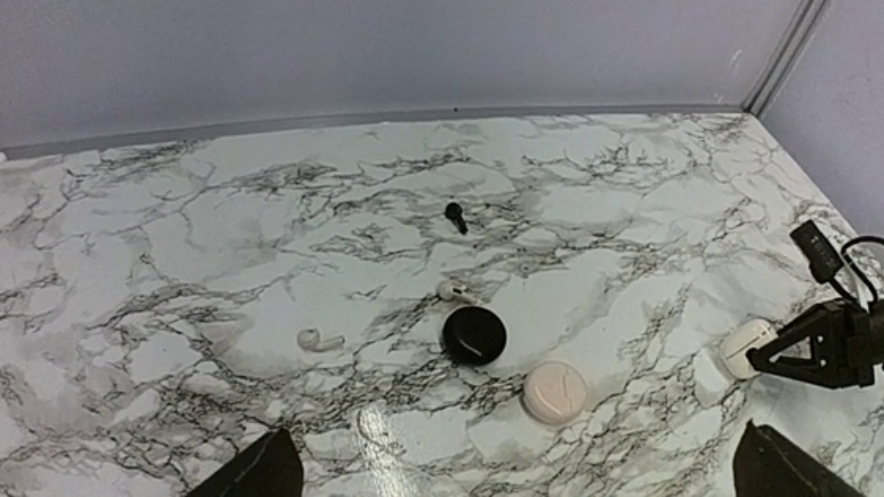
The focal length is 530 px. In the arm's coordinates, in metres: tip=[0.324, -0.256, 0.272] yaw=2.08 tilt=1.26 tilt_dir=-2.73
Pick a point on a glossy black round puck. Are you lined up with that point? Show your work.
Glossy black round puck: at (474, 337)
Where the gripper would land if lowered straight down: below the picture
Gap right in the picture ≈ 0.034 m
Gap up in the picture ≈ 0.177 m
Picture right, in the arm's axes = (cos(yaw), sin(yaw)) = (cos(2.08), sin(2.08)) = (-0.487, 0.873)
Picture up, in the arm's axes = (-sin(yaw), cos(yaw)) = (-0.873, -0.487)
Move = gap right × picture right + gap up × picture up = 0.034 × (-0.487, 0.873) + 0.177 × (-0.873, -0.487) = (-0.171, -0.057) m
Target = tip + move = (0.324, -0.256) + (-0.171, -0.057) = (0.153, -0.313) m
Distance to move = √((-0.171)² + (-0.057)²) = 0.180 m
Lined up (within 0.02 m)? 0.180 ≥ 0.02, so no
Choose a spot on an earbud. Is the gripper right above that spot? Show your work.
Earbud: at (452, 291)
Where the gripper would land if lowered straight down: below the picture
Gap right in the picture ≈ 0.016 m
Gap up in the picture ≈ 0.224 m
Picture right, in the arm's axes = (cos(yaw), sin(yaw)) = (cos(2.08), sin(2.08)) = (-0.487, 0.873)
Picture up, in the arm's axes = (-sin(yaw), cos(yaw)) = (-0.873, -0.487)
Move = gap right × picture right + gap up × picture up = 0.016 × (-0.487, 0.873) + 0.224 × (-0.873, -0.487) = (-0.203, -0.095) m
Target = tip + move = (0.324, -0.256) + (-0.203, -0.095) = (0.121, -0.351) m
Distance to move = √((-0.203)² + (-0.095)²) = 0.224 m
Lined up (within 0.02 m)? 0.224 ≥ 0.02, so no
